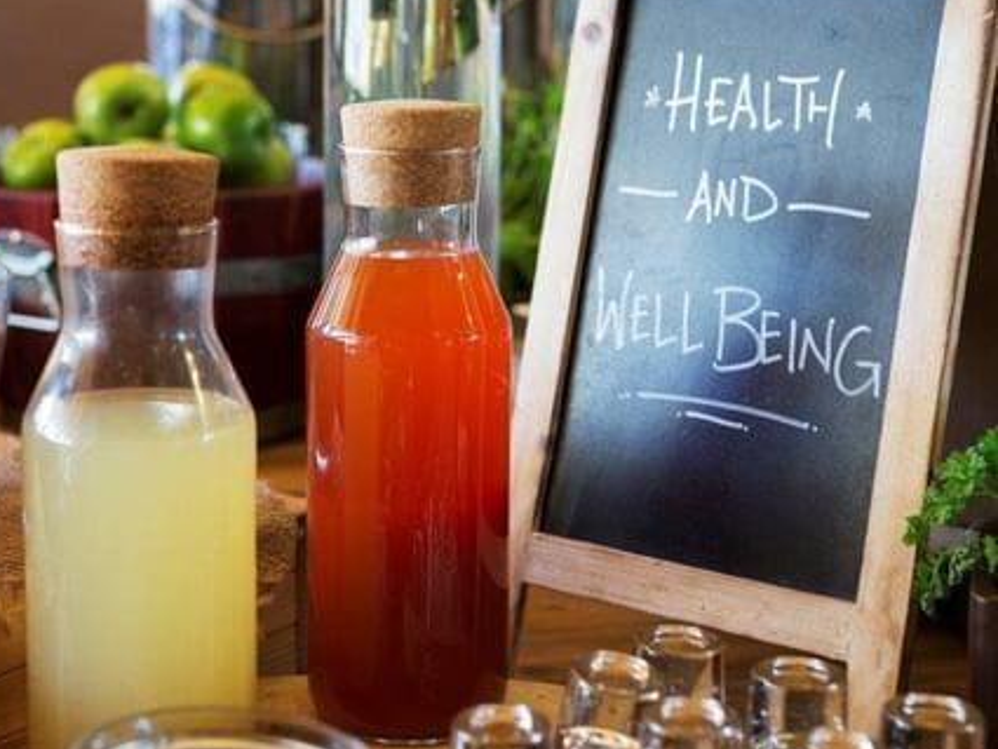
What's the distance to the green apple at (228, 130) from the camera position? 1.99 m
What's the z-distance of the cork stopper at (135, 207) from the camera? 1.20 m
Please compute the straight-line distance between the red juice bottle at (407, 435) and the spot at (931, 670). 0.34 m
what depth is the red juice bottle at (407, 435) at 1.27 m
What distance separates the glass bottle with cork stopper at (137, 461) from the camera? 1.22 m
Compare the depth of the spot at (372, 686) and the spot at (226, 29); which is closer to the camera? the spot at (372, 686)
